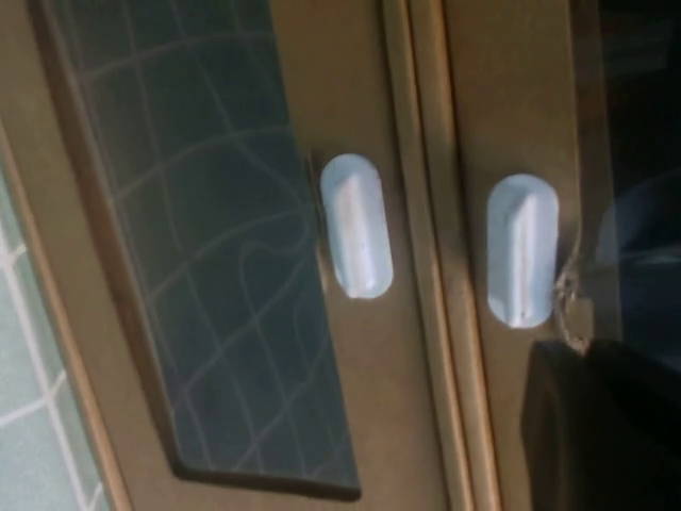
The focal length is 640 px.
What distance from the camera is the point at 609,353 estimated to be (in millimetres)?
105

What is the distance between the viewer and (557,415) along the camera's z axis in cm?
9.5

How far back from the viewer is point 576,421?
82mm

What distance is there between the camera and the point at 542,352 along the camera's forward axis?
11.3 cm

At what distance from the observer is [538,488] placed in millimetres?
109

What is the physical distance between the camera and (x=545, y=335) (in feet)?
0.47

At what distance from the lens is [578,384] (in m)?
0.09

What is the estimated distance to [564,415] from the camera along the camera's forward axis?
3.39 inches
